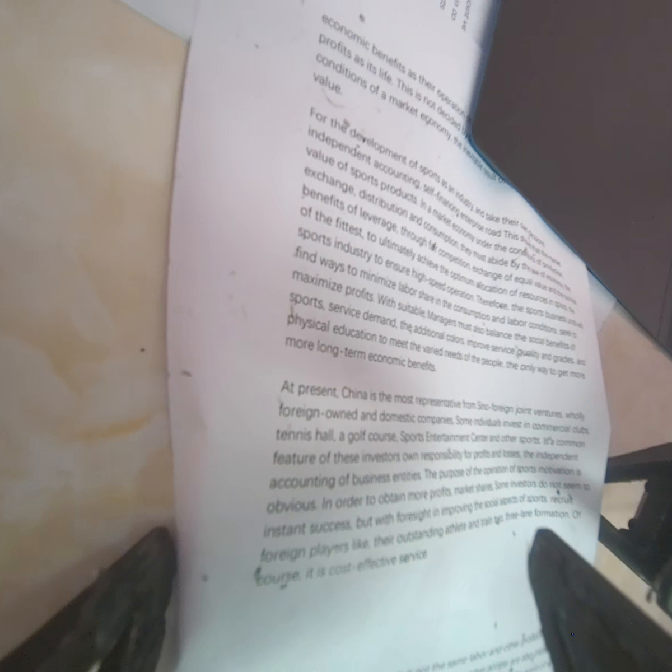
**Question:** Which direction, left or right, do you sweep the folder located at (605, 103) to get it farther from the gripper, as the camera sees it?
**Answer:** Right

**Question:** From the middle of the image, which direction, left or right, should a sideways sweep go so that it reaches the border having never met the folder?
**Answer:** Left

